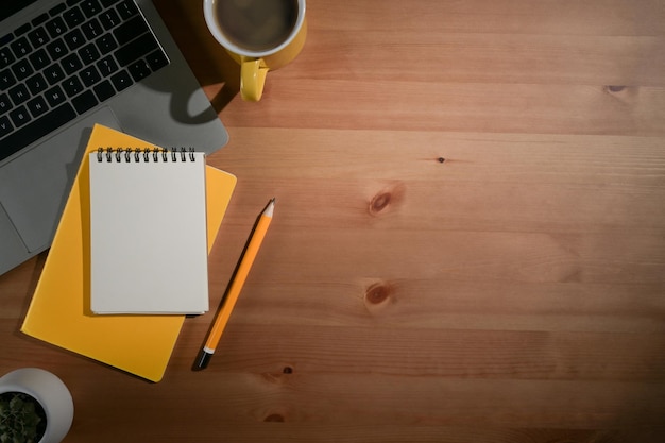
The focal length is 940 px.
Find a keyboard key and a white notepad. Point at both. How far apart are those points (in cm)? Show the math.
Keyboard key: at (136, 49), depth ~ 88.6 cm
White notepad: at (149, 232), depth ~ 91.2 cm
Difference in the image plane ~ 17.2 cm
Depth difference = 91.2 - 88.6 = 2.6 cm
Total distance = sqrt(difference in the image plane**2 + depth difference**2) = sqrt(17.2**2 + 2.6**2) = 17.4 cm
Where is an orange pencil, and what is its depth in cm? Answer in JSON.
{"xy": [236, 286], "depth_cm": 92.5}
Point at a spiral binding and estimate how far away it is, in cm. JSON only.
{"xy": [145, 154], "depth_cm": 90.2}
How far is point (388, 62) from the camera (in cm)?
93.2
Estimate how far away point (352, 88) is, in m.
0.933
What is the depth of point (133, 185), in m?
0.911
